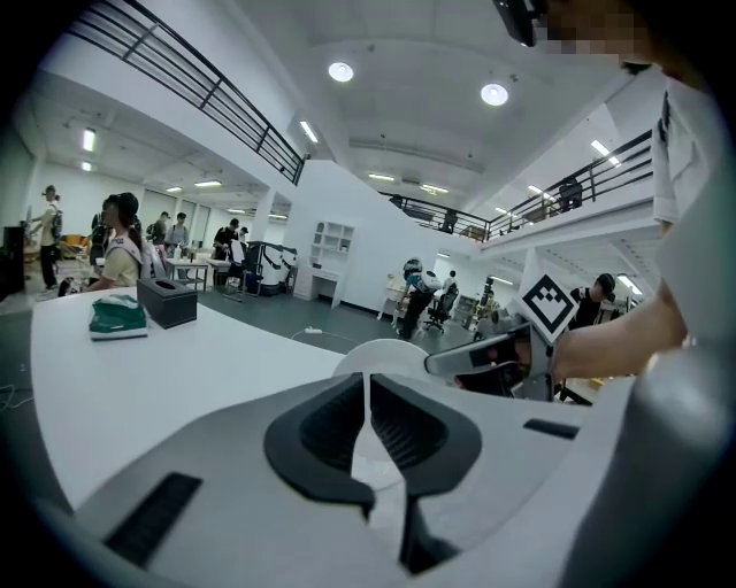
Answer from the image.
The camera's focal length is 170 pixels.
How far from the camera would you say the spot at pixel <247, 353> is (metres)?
0.385
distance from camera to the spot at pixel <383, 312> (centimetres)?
403.5
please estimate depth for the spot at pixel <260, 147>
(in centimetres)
265.2
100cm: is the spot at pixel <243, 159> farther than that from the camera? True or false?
True
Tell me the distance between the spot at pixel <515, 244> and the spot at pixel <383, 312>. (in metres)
3.641
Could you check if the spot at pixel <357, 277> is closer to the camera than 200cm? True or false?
False
